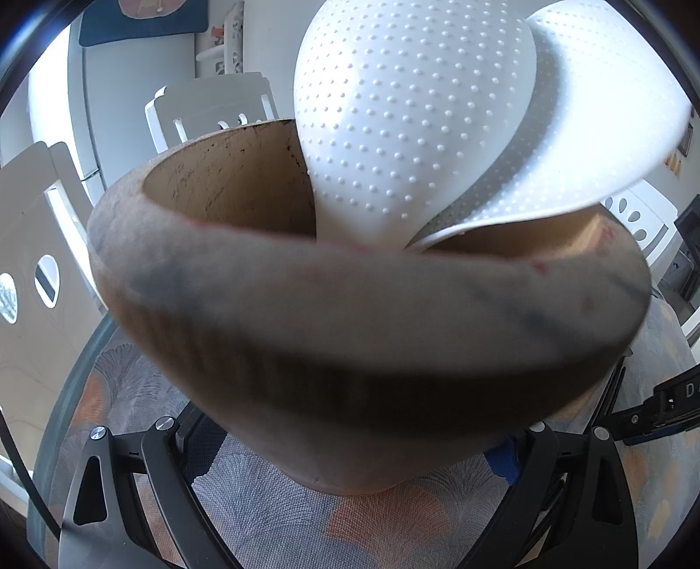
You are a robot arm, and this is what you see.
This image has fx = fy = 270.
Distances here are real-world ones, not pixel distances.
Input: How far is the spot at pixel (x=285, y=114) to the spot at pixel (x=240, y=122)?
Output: Around 12.3 inches, point to point.
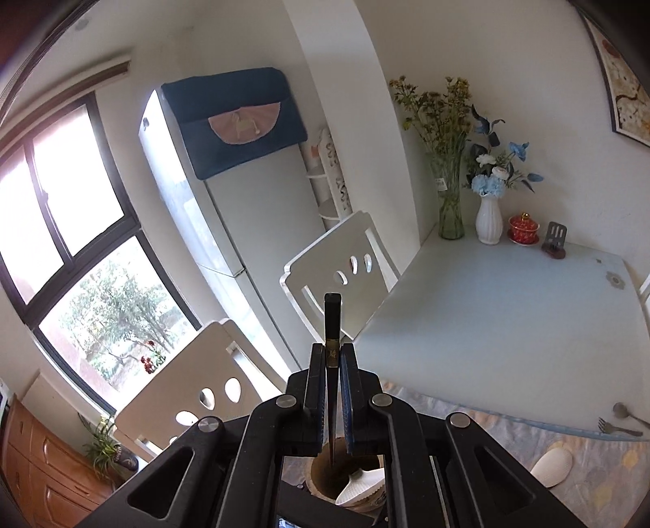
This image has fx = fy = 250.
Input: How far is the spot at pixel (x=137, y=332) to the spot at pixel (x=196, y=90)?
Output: Around 64.2 inches, point to point.
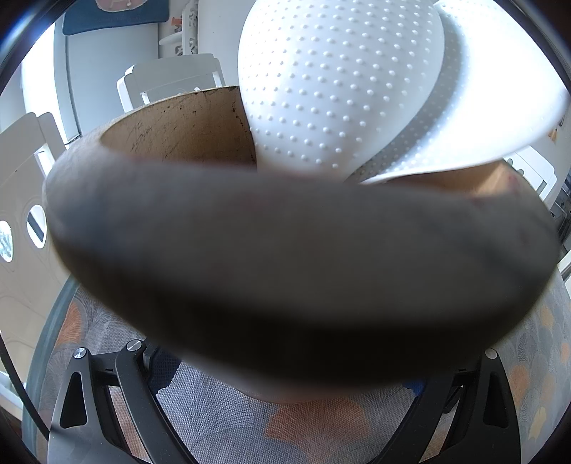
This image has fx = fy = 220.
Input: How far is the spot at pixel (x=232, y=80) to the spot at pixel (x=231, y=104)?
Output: Around 26.6 inches, point to point.
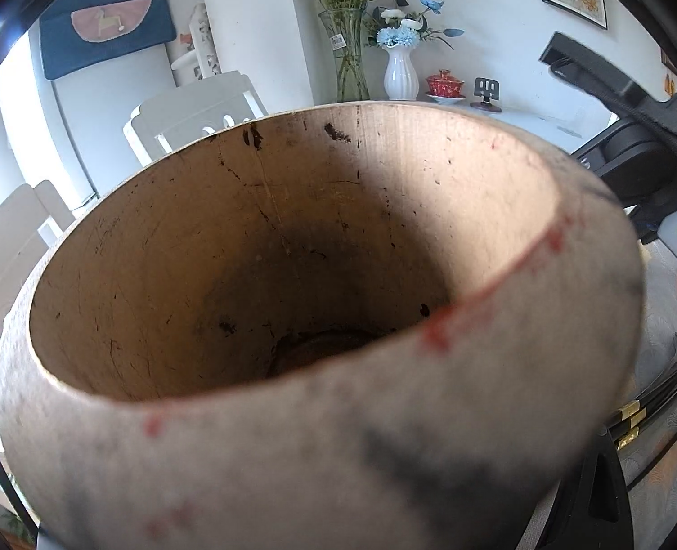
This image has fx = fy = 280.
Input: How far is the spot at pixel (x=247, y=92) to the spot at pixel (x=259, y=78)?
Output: Around 5.4 inches, point to point.
